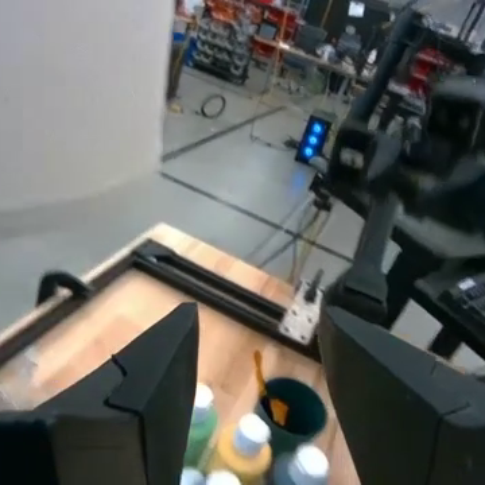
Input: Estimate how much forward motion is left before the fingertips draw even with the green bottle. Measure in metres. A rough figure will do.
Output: 0.21 metres
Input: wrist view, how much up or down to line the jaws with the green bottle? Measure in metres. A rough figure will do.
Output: Down by 0.22 metres
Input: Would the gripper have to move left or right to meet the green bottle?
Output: Left
